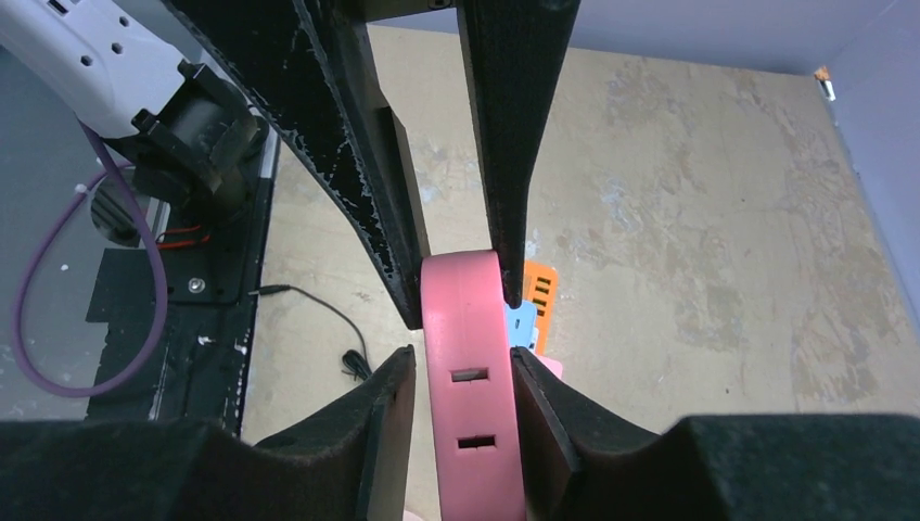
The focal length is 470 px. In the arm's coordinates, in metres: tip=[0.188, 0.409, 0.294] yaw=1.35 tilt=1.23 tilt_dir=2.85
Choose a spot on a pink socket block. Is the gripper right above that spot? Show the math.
Pink socket block: pixel (474, 417)
Spot straight below the gripper: (462, 350)
Error right in the image ~ -0.007 m, after correcting for the viewing angle (in raw pixels, the point is right of the landing spot)
Error up in the image ~ -0.025 m
Image right, in the arm's axes = (cos(yaw), sin(yaw)) = (cos(1.35), sin(1.35)) = (0.219, 0.976)
Image up, in the arm's axes = (-sin(yaw), cos(yaw)) = (-0.976, 0.219)
Move = error right * image right + error up * image up = -0.007 * (0.219, 0.976) + (-0.025) * (-0.976, 0.219) = (0.023, -0.012) m
New position = tip + move = (0.188, 0.409) + (0.023, -0.012) = (0.211, 0.397) m
Distance to move = sqrt(0.023**2 + (-0.012)**2) = 0.026 m
Lined up (within 0.02 m)? 0.026 >= 0.02, so no
